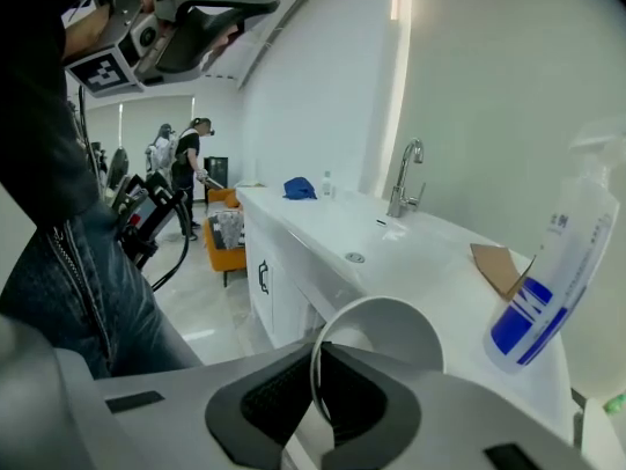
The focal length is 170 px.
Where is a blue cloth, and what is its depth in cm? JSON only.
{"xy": [299, 188], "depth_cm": 74.6}
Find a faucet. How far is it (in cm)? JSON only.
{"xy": [398, 200], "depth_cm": 56.1}
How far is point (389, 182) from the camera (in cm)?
82.7
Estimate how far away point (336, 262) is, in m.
0.21
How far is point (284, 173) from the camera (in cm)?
146.8
